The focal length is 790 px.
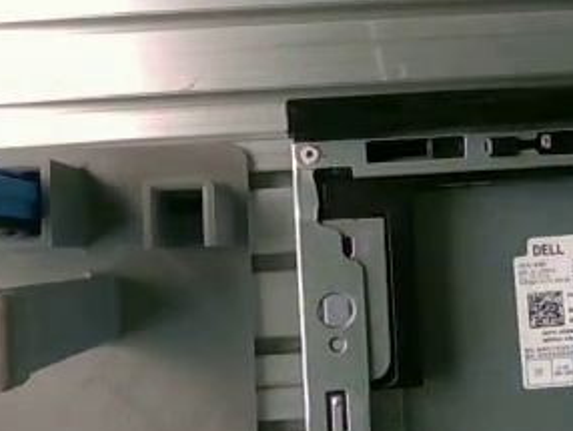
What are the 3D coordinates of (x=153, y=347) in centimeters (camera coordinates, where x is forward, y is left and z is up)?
(38.1, 6.2, -6.2)

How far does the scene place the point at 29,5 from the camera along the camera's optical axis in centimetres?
39.7

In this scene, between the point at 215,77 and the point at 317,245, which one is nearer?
the point at 317,245

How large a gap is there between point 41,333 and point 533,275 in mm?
164

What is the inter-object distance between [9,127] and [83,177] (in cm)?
4.8

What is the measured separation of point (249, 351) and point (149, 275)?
5.9cm

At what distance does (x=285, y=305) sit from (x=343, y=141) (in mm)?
180

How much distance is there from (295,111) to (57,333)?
140 mm

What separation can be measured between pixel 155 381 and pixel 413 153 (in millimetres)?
215

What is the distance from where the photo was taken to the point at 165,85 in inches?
15.35

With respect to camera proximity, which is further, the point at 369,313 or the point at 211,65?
the point at 211,65

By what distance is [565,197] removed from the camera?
0.217 meters

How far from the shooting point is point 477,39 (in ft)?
1.237

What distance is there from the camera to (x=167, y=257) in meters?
0.381

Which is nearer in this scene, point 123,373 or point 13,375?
point 13,375

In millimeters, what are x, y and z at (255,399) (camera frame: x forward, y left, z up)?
(377, 14, -87)

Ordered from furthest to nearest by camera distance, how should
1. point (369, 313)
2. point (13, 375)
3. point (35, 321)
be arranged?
point (35, 321), point (13, 375), point (369, 313)

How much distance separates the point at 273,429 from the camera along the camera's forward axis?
0.380 meters

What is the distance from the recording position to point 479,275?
219 mm

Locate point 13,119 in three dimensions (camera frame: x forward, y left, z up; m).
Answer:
(0.396, 0.130, 0.046)

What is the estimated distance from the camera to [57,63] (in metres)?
0.395

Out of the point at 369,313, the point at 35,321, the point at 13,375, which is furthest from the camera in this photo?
the point at 35,321

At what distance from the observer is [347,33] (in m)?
0.383
